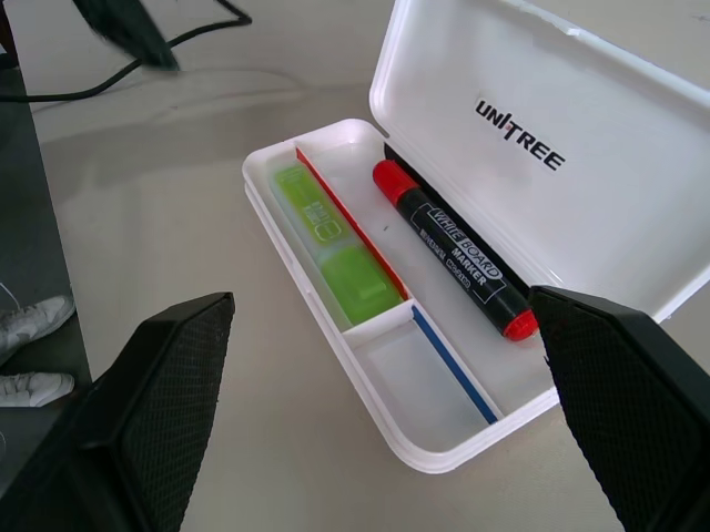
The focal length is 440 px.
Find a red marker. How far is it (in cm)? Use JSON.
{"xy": [456, 246], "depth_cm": 21.2}
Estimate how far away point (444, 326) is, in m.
0.207
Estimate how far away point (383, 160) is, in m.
0.261
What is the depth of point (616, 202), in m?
0.163
